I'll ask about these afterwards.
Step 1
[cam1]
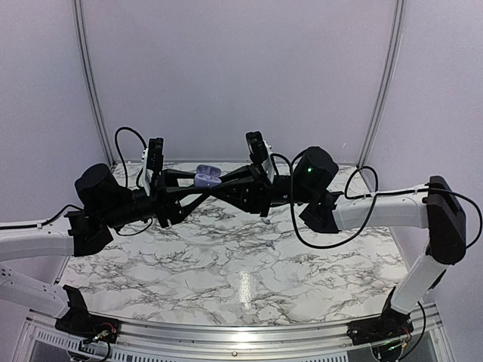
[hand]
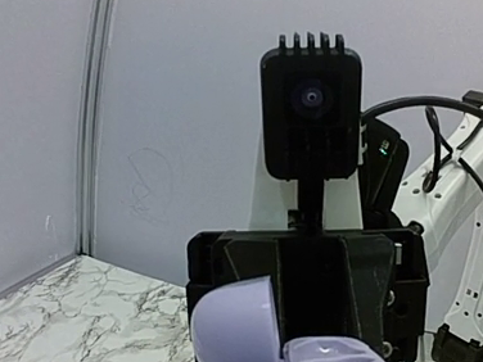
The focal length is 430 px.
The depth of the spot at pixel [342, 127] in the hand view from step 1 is 16 cm.
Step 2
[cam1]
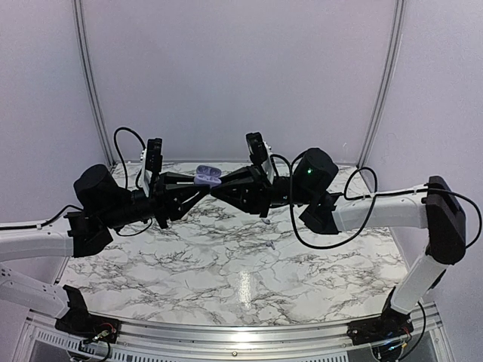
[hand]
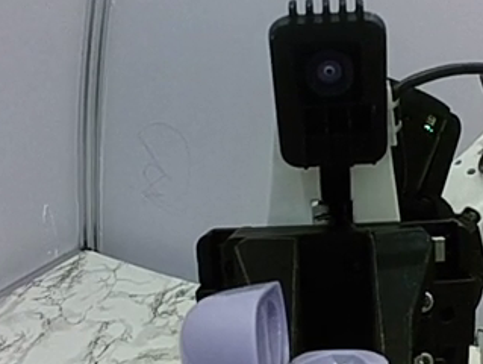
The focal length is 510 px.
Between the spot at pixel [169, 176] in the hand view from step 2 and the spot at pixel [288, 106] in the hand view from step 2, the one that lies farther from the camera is the spot at pixel [169, 176] in the hand view from step 2.
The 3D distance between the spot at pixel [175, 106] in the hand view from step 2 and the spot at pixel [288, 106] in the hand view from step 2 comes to 71 cm.
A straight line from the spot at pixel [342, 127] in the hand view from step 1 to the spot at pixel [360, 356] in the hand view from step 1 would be 10 cm long.
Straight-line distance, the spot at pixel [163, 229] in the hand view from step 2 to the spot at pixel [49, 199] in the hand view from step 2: 21 cm.
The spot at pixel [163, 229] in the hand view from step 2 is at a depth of 93 cm.
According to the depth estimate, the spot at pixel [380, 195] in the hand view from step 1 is 25 cm from the camera.
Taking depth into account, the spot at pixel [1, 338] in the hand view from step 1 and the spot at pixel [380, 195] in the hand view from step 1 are 61 cm apart.
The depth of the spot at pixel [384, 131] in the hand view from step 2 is 16 cm.
